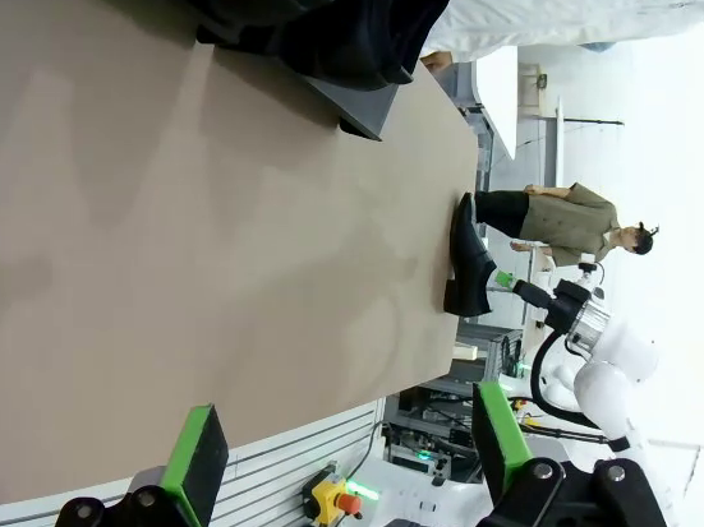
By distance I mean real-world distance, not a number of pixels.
distance between point (281, 416) and point (229, 23) = 17 in.
point (281, 416) z distance from camera = 21 in.
estimated depth of point (42, 15) = 9 in.
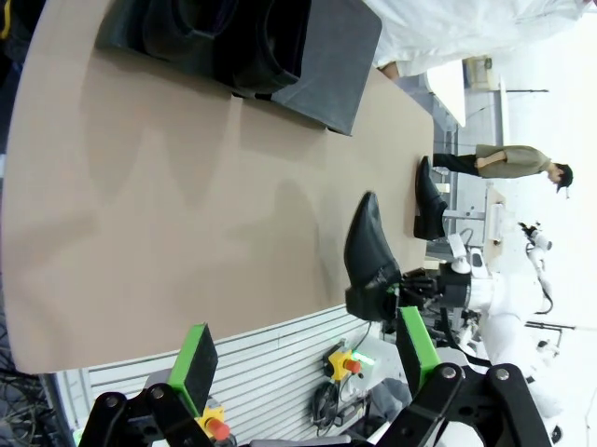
distance between point (350, 394) and point (571, 291) = 138 in.
point (347, 256) z distance from camera = 25 in.
estimated depth of point (332, 430) = 41 in.
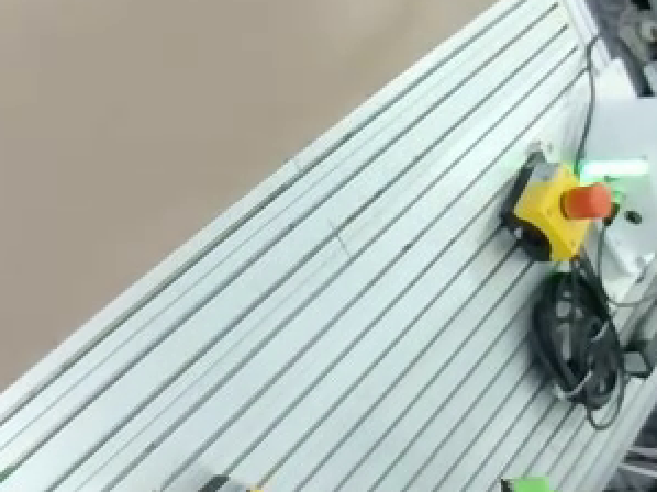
distance between point (611, 271) and point (207, 438) = 23 in.
point (220, 392) z distance from camera = 24 in.
estimated depth of point (354, 77) = 21 in.
